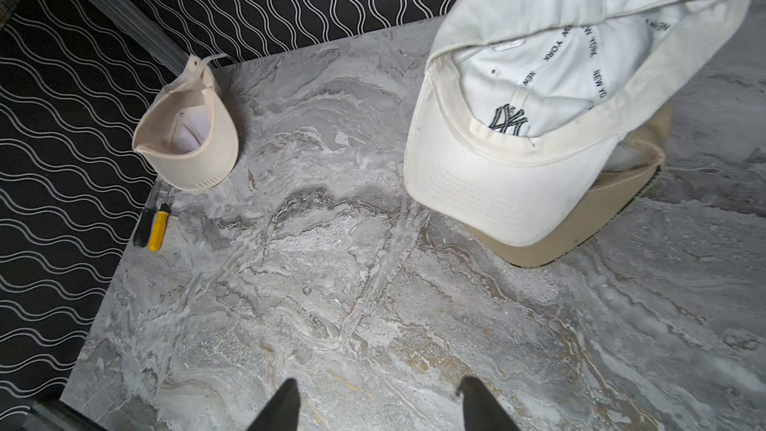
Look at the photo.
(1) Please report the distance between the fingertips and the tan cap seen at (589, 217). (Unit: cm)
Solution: 24.3 cm
